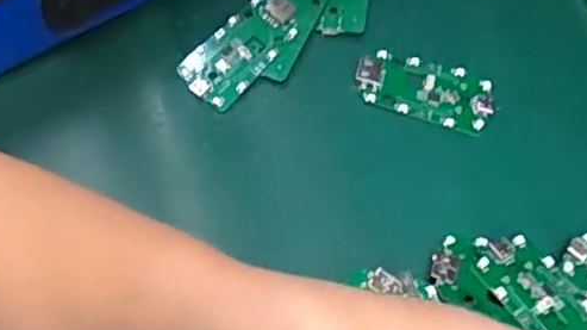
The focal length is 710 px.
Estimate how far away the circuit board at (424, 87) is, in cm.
33.9
